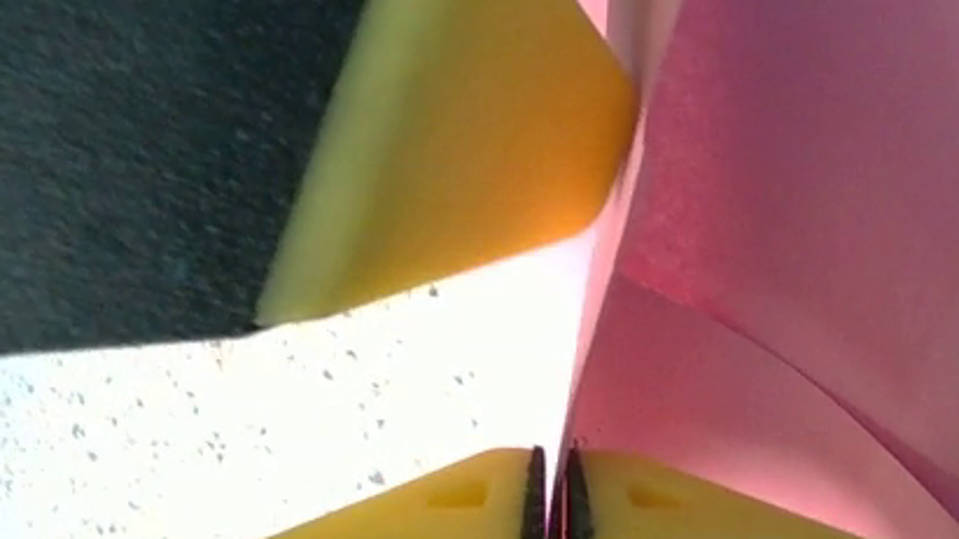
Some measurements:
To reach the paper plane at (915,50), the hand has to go right.
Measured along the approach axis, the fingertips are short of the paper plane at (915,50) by 2.3 centimeters.
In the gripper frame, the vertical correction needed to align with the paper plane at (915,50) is 3.9 centimeters up.
